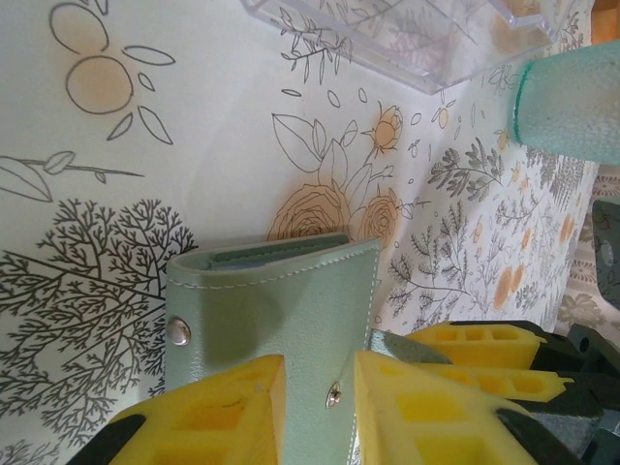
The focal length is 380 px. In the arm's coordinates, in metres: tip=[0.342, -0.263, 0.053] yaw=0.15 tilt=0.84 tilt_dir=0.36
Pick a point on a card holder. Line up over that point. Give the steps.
Card holder: pixel (282, 310)
Where the gripper would land: (279, 348)
Offset right in the picture: about 0.002 m
Offset up in the picture: about 0.011 m
Picture right, in the arm's axes = (cos(yaw), sin(yaw)) = (cos(0.15), sin(0.15)) = (0.989, 0.149)
Picture up, in the arm's axes = (-sin(yaw), cos(yaw)) = (-0.149, 0.989)
Move = offset right * picture right + offset up * picture up = 0.002 * (0.989, 0.149) + 0.011 * (-0.149, 0.989) = (0.000, 0.011) m
Goal = tip + move = (0.342, -0.263) + (0.000, 0.011) = (0.342, -0.252) m
Distance to move = sqrt(0.000^2 + 0.011^2) = 0.011 m
Lined up before the move (within 0.02 m)? 0.011 < 0.02, so yes
